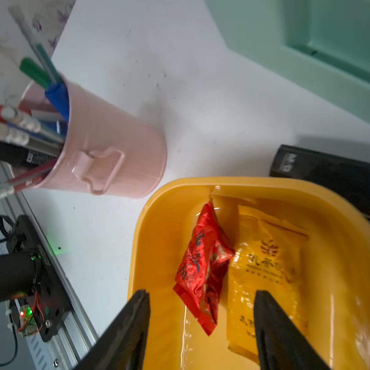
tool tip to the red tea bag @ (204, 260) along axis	6 cm
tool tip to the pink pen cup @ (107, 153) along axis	10 cm
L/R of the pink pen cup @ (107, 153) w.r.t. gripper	left
